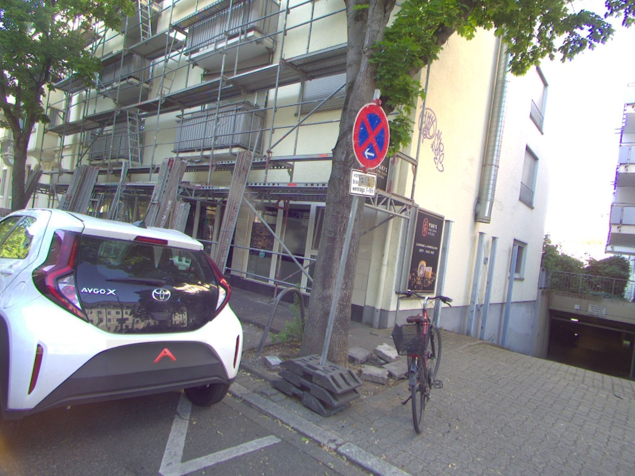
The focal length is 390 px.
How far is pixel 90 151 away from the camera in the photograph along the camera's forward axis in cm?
1615

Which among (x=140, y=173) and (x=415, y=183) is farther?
(x=140, y=173)

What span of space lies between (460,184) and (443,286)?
8.09ft

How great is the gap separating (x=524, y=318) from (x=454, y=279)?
7525 millimetres

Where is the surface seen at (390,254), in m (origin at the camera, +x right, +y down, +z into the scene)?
(1.41, 0.30, 7.42)

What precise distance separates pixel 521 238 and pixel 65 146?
69.9ft

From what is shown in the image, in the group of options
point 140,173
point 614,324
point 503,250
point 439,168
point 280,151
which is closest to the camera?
point 439,168

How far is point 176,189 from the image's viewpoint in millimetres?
9019

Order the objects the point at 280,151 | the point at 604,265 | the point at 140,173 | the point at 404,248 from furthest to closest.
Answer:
the point at 604,265, the point at 140,173, the point at 280,151, the point at 404,248

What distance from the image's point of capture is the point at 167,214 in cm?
896

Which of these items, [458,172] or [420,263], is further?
[458,172]

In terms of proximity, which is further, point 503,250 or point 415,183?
point 503,250

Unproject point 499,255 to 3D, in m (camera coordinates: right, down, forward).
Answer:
(5.66, 0.53, 11.91)

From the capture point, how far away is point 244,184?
7.48 metres

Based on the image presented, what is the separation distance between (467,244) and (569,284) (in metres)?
13.6

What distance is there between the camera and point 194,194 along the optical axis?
35.4 feet

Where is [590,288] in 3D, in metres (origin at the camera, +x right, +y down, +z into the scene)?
(16.85, 2.99, 23.38)

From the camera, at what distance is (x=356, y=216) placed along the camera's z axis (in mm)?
4688

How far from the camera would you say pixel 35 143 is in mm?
20988

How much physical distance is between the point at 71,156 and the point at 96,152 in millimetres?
5412

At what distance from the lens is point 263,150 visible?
10.2m

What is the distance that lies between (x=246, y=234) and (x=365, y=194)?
6.93m

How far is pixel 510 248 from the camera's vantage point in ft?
41.5
